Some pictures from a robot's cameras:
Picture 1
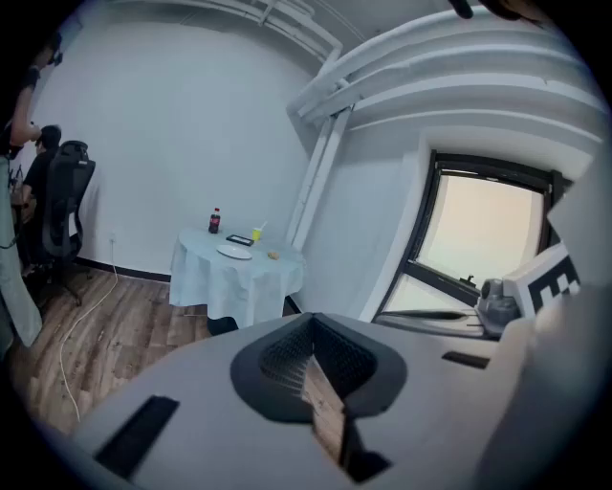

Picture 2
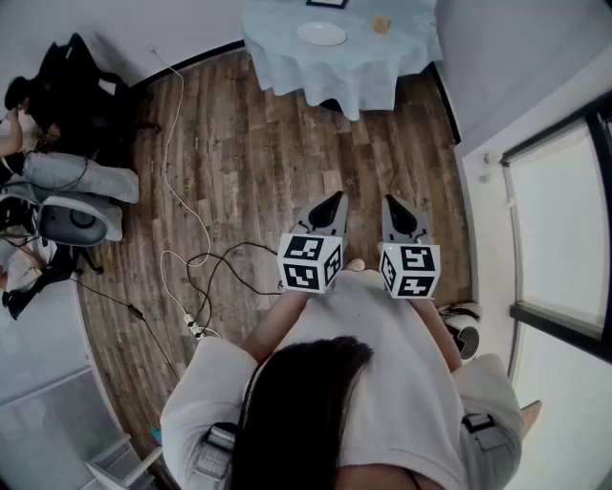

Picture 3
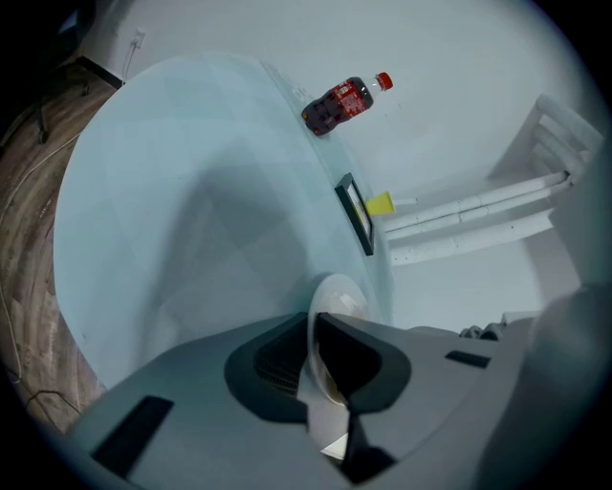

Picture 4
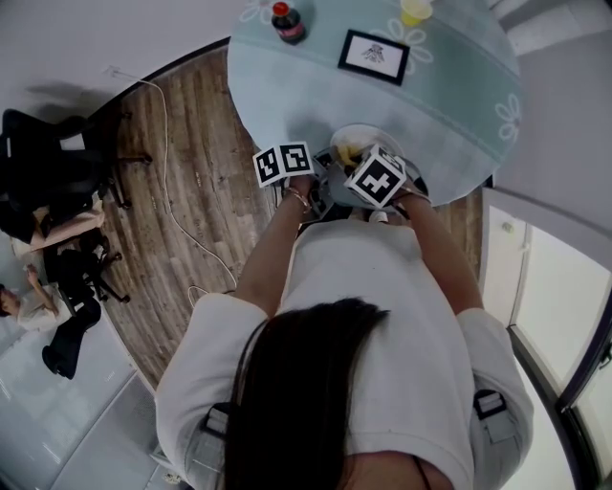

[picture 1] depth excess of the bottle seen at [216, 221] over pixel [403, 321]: 689 millimetres.
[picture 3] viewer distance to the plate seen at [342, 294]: 143 millimetres.
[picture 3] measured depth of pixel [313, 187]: 170 millimetres.
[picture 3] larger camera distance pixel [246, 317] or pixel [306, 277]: Pixel [306, 277].
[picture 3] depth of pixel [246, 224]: 87 millimetres.
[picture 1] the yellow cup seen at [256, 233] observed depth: 996 millimetres.
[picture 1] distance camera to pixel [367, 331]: 76 millimetres.
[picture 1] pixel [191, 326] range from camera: 829 millimetres.
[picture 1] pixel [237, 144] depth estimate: 1088 millimetres.
